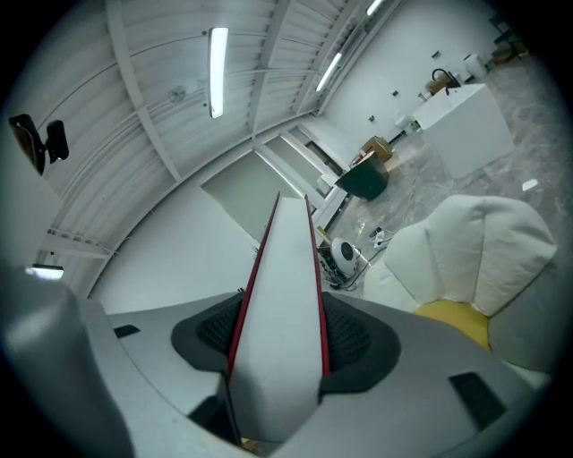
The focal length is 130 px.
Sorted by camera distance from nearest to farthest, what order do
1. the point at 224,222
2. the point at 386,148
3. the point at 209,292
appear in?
the point at 209,292, the point at 224,222, the point at 386,148

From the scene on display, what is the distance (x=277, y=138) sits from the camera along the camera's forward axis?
349.5 centimetres

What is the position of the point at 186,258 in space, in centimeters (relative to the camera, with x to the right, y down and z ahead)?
(-167.1, 57.5, 200.3)

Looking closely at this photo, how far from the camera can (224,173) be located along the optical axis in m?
2.645

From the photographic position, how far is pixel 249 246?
7.901 feet

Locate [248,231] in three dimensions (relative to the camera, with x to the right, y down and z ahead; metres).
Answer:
(-0.666, 0.105, 2.496)

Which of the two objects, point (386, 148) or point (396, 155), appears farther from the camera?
point (386, 148)

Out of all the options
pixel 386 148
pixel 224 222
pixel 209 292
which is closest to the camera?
pixel 209 292

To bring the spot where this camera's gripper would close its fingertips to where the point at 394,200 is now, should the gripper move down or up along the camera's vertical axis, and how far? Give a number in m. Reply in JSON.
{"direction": "up", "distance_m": 0.381}

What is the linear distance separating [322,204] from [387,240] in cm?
214.0

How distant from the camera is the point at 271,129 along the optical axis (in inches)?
132.87

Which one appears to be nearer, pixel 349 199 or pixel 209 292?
pixel 209 292

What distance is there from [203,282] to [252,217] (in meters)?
1.469

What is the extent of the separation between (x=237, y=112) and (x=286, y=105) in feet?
5.634

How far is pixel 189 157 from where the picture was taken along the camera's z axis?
2.047 m

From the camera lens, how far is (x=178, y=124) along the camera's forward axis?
4.560ft

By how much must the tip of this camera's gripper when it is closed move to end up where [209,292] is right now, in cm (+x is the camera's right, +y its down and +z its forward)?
(-125.0, 108.2, 186.4)

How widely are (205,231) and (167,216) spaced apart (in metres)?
0.801

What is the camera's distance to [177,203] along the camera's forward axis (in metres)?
2.158

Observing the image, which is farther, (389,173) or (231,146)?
(231,146)

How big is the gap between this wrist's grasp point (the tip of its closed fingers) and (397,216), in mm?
1705

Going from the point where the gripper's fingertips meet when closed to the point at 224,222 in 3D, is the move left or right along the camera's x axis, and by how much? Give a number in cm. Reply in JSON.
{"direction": "left", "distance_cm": 109.2}

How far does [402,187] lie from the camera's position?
1.447m

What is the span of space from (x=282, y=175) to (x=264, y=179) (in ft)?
1.570

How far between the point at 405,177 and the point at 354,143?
11.737 feet

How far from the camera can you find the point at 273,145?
337.3 centimetres

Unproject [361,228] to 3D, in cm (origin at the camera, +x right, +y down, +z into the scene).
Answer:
(120.2, 4.5, 193.2)
